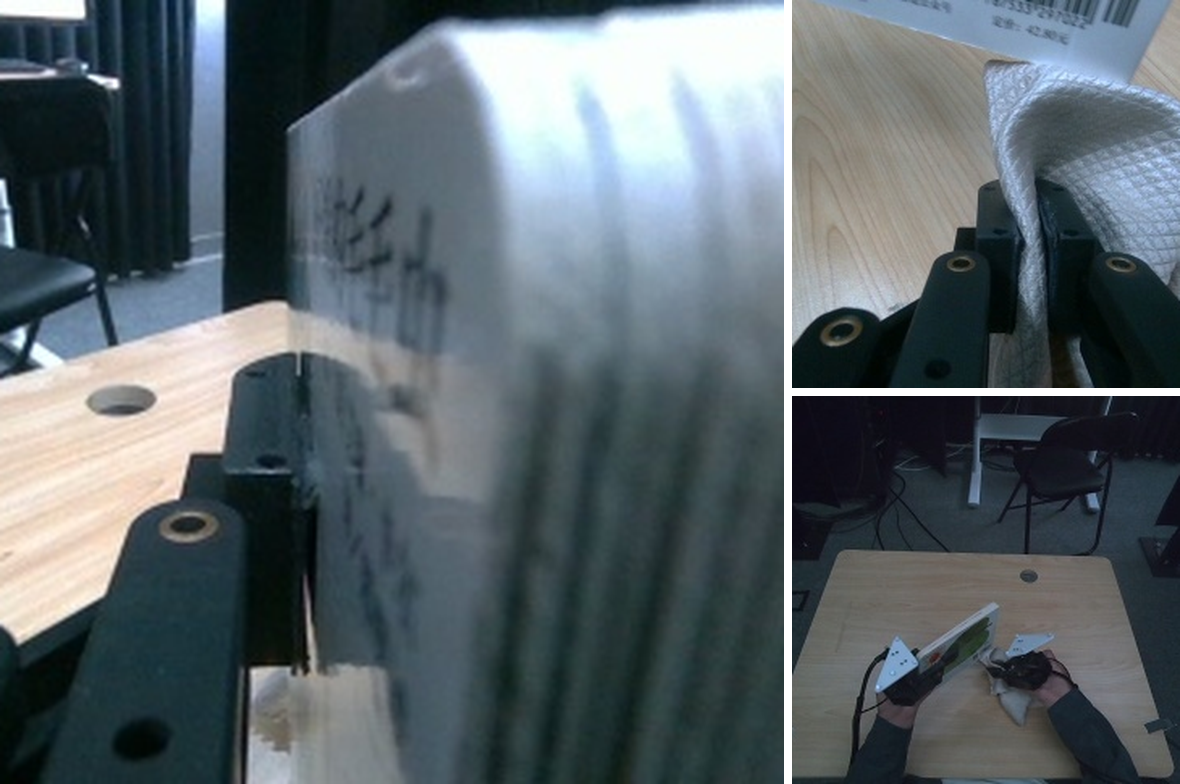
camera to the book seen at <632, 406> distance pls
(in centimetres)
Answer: 4 cm
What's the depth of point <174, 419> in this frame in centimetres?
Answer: 48 cm
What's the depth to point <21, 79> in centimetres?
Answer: 96 cm
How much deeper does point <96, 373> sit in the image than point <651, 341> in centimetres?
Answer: 48 cm
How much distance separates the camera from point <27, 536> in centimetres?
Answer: 35 cm
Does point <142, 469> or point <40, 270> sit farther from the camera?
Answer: point <40, 270>
